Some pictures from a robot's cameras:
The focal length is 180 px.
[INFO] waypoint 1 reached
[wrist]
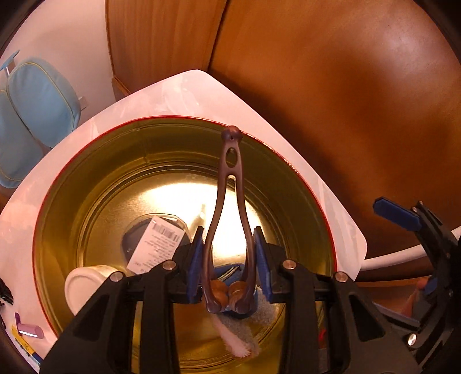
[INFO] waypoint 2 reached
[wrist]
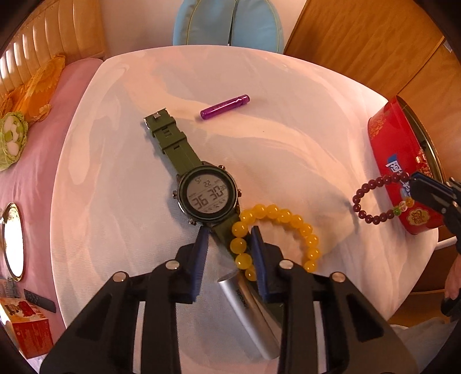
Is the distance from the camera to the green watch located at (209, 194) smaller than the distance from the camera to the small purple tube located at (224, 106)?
yes

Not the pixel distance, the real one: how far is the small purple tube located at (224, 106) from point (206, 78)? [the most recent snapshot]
0.063 meters

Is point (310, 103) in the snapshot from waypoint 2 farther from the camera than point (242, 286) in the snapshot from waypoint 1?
yes

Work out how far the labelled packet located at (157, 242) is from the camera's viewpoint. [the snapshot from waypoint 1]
0.151 meters

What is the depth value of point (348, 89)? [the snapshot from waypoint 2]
0.271 meters

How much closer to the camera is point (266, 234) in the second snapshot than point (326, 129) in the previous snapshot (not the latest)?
0.109 meters

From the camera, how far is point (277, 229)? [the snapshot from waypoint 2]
0.139 meters

